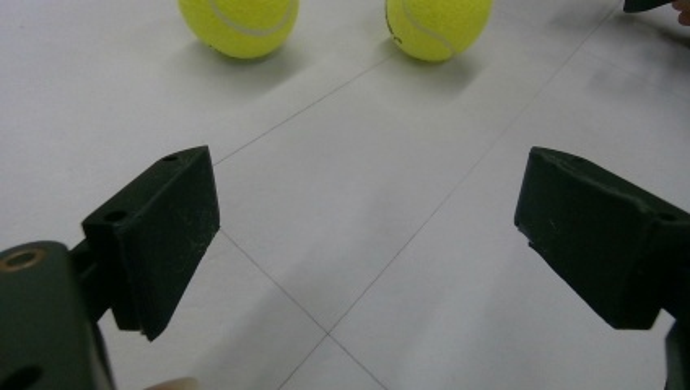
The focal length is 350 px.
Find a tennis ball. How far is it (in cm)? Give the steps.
Location: (243, 28)
Edges: (192, 29), (290, 29)
Size in pixels = 290 − 192 = 98 px
Real size ≈ 5.3 cm
Distance = focal length × real size ÷ size in pixels = 350 × 5.3 ÷ 98 = 18.9 cm
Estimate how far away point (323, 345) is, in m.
0.126
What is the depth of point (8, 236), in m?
0.134
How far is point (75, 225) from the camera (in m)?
0.140
